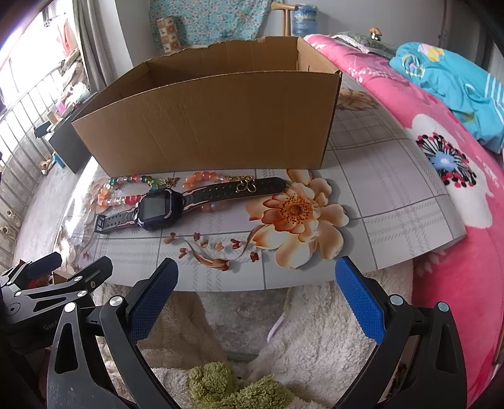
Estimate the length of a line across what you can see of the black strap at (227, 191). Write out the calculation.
True span ≈ 10.5 cm
Edge pixels: (184, 200), (284, 181)
Apparent span = sqrt((284 - 184)^2 + (200 - 181)^2) = 102 px
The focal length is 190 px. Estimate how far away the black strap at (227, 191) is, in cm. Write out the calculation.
Depth = focal length * true span / apparent span = 190 * 10.5 / 102 = 19.6 cm
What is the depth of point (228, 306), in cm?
56.6
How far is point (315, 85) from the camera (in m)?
0.121
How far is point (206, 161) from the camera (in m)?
0.204
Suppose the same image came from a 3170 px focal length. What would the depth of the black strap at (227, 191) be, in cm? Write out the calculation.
Depth = focal length * true span / apparent span = 3170 * 10.5 / 102 = 326.3 cm
